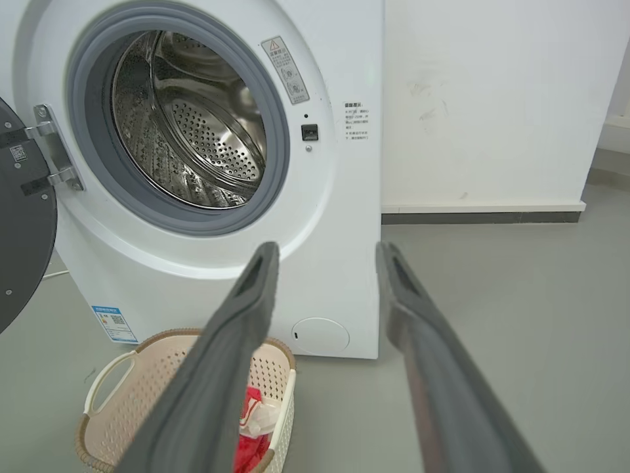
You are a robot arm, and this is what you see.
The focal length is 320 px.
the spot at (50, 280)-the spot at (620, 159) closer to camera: spot at (50, 280)
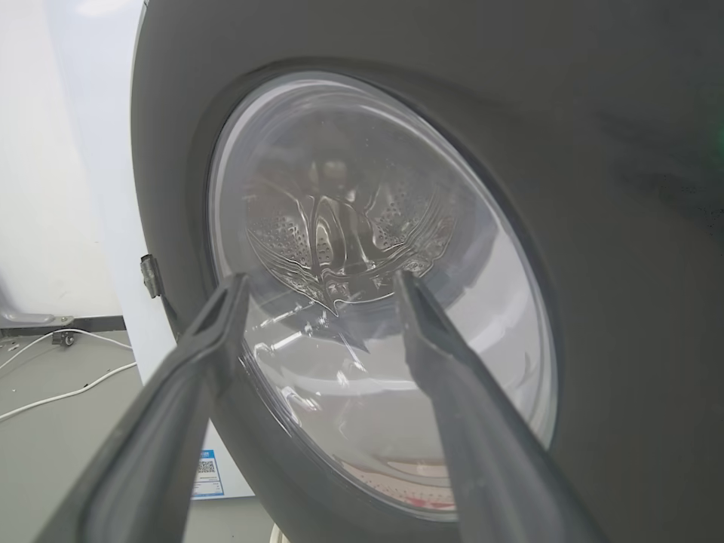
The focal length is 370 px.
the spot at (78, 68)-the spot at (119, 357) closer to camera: spot at (78, 68)
